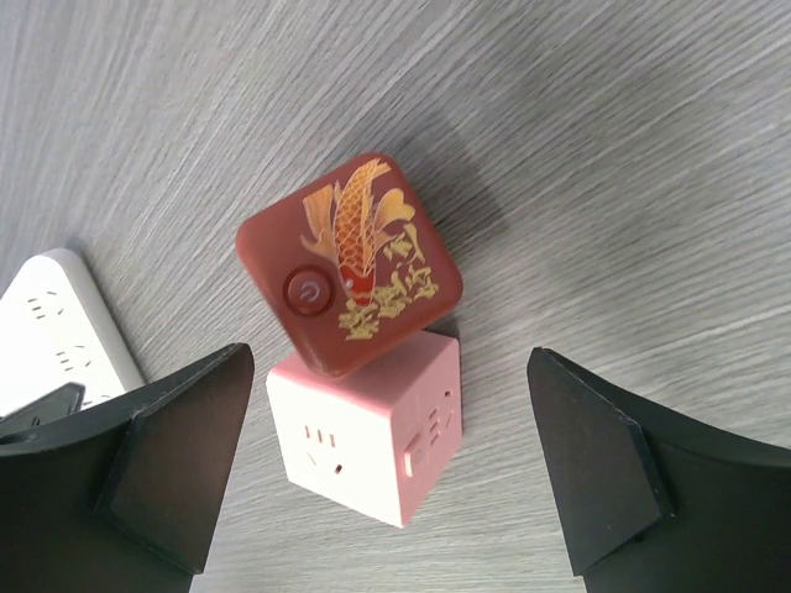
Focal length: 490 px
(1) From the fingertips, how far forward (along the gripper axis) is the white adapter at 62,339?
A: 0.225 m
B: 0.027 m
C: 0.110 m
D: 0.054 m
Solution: C: 0.110 m
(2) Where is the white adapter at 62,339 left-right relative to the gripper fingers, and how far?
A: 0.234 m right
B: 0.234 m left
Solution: B: 0.234 m left
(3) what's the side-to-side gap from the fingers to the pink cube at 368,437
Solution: 0.007 m left
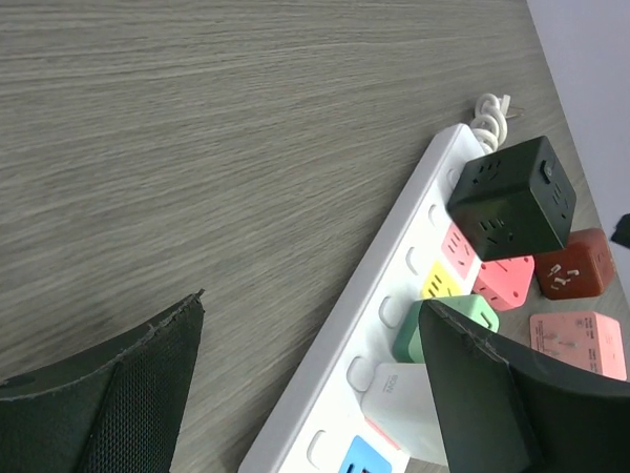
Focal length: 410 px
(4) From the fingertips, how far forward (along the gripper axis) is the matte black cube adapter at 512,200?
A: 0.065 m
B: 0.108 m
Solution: B: 0.108 m
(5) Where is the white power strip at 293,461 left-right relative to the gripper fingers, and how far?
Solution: 0.010 m left
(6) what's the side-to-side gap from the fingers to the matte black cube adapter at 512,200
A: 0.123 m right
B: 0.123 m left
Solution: A: 0.123 m right
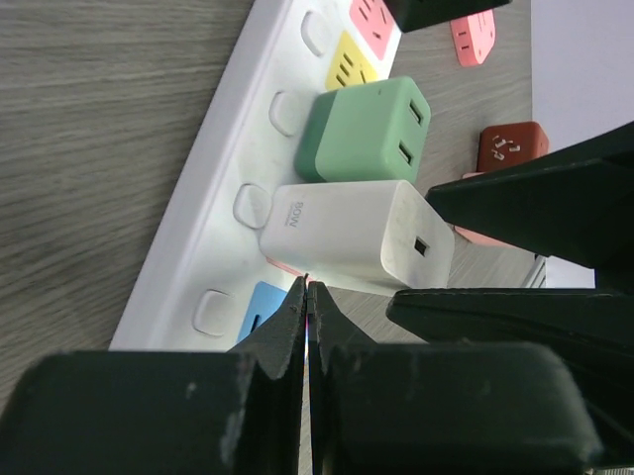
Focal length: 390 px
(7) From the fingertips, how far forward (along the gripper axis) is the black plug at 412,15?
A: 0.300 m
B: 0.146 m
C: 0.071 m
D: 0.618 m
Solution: B: 0.146 m
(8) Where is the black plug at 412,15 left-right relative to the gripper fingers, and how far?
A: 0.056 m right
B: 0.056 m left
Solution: A: 0.056 m right
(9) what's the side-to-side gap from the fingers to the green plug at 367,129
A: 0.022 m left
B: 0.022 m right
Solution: B: 0.022 m right
